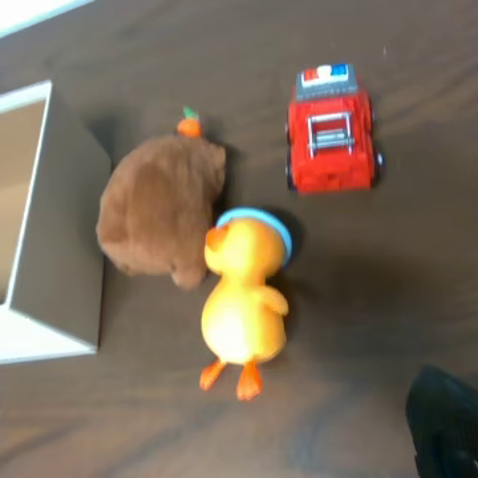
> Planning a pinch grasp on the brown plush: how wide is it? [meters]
It measures about 0.08 m.
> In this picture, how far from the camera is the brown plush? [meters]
0.28 m from the camera.
